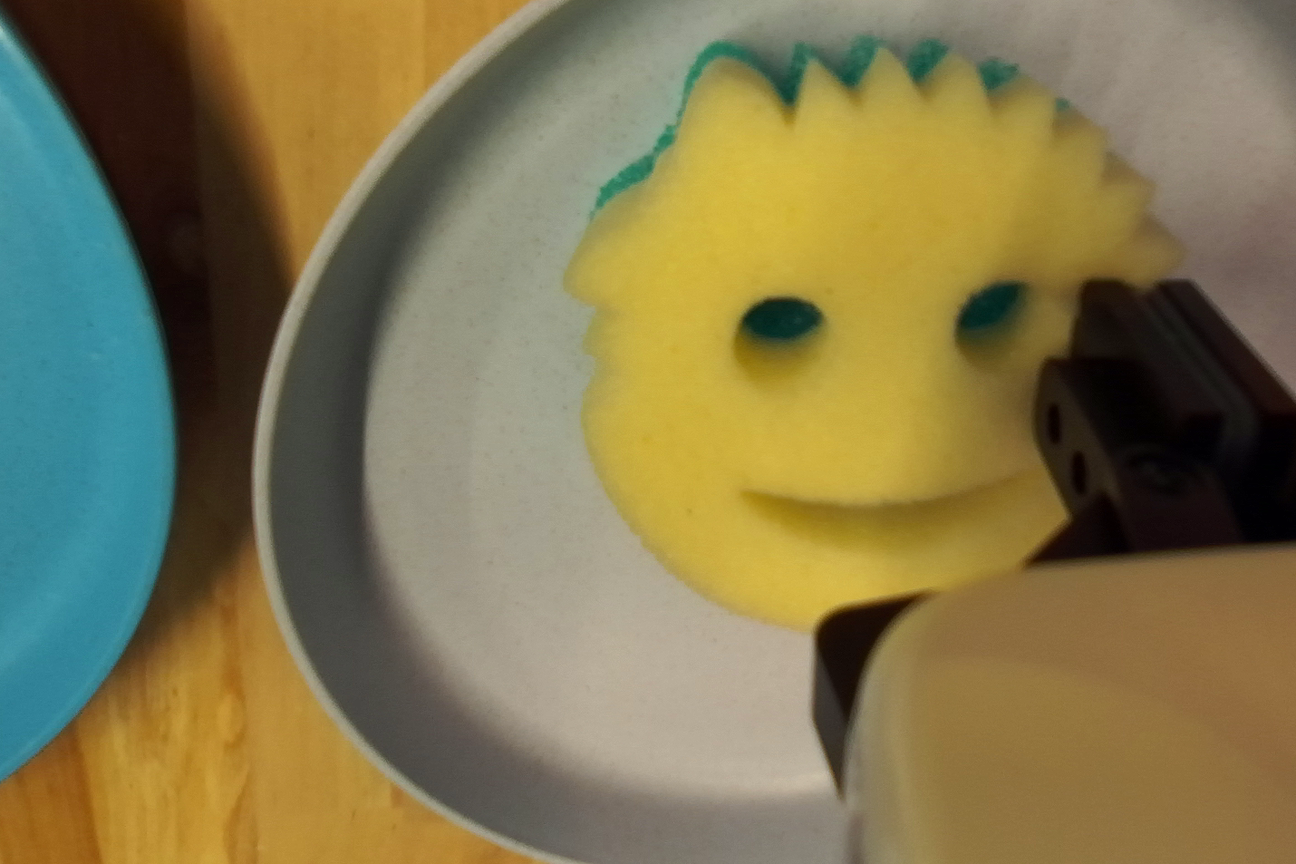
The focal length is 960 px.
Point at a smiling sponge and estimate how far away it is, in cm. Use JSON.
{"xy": [855, 233], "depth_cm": 14.4}
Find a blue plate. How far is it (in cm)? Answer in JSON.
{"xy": [26, 375], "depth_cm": 16.8}
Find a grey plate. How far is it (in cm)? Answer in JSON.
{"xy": [583, 709], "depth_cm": 24.1}
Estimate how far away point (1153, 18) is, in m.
0.179
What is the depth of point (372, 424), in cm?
18.7
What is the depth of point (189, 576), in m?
0.201
